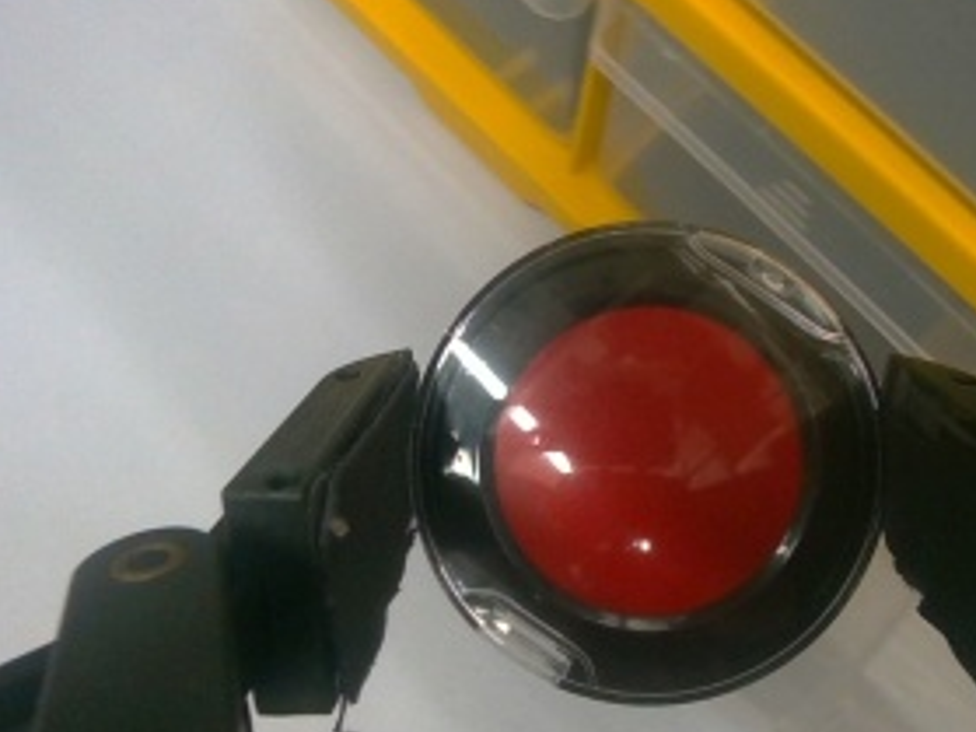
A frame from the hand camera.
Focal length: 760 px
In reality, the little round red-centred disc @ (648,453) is 3.5 cm wide.
